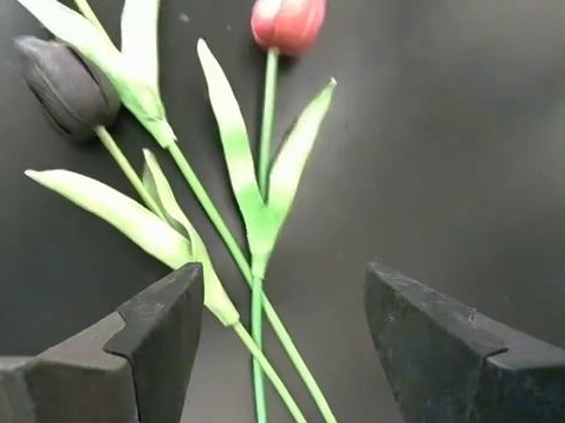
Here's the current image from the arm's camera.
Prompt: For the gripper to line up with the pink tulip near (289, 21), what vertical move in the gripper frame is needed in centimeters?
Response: up 8.1 centimetres

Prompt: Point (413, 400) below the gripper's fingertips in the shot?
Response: yes

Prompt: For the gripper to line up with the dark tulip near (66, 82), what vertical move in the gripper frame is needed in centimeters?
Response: up 5.4 centimetres

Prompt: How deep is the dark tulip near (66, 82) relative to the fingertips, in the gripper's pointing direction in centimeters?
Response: around 7.7 centimetres

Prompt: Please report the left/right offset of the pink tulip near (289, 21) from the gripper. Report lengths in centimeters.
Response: right 0.7 centimetres

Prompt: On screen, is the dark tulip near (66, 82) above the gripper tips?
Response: yes

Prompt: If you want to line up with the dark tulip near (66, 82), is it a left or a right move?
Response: left

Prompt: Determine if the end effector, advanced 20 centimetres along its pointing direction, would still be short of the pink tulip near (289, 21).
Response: no

